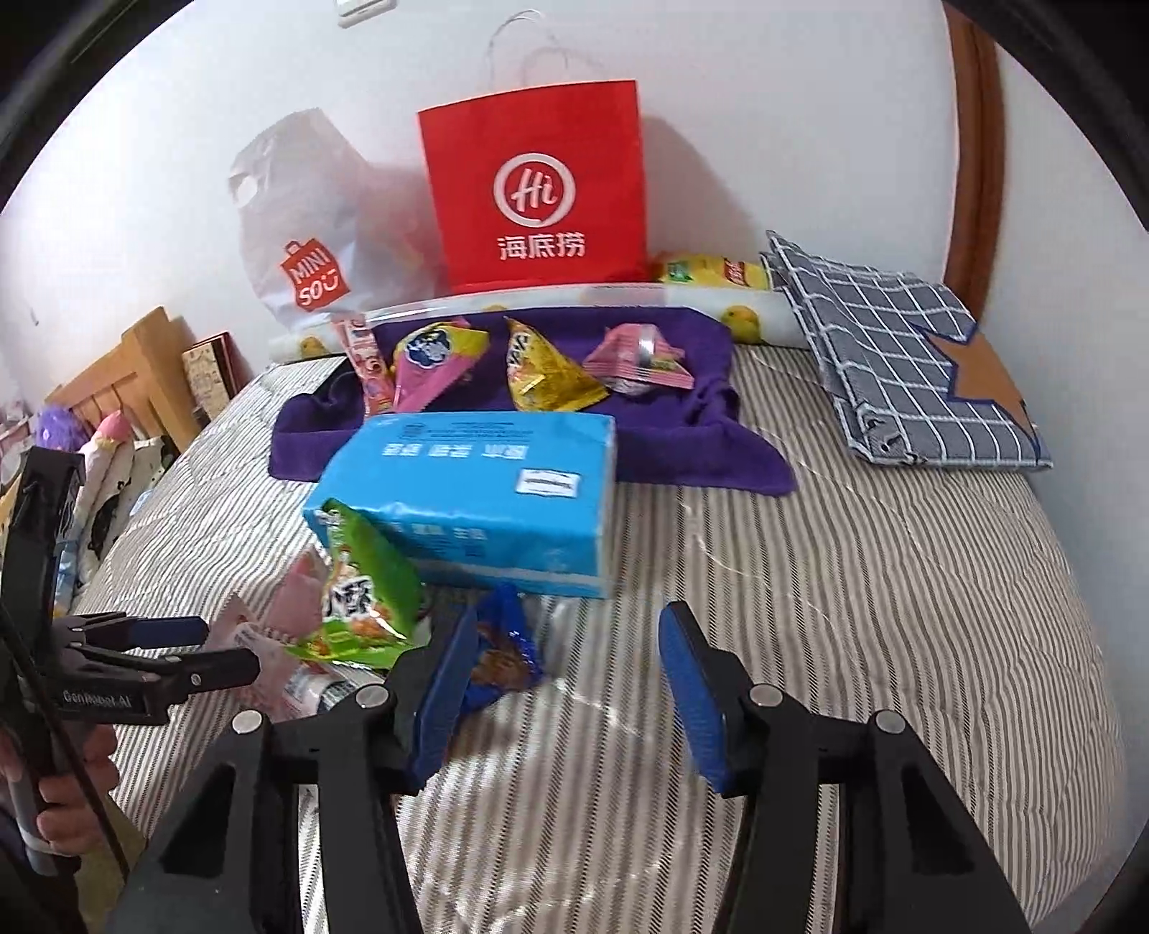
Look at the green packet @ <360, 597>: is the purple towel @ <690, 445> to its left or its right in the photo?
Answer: Right
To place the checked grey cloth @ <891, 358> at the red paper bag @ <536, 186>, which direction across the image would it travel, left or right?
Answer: Left
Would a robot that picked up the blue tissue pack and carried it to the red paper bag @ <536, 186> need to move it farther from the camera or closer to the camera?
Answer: Farther
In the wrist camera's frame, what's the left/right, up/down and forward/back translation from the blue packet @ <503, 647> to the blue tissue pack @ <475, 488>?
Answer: 0.5 in to the left, 2.8 in up, 0.3 in forward
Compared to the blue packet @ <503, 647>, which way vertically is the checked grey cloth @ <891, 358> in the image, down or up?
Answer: Up
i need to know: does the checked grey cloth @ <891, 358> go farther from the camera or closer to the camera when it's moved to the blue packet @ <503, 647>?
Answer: Closer
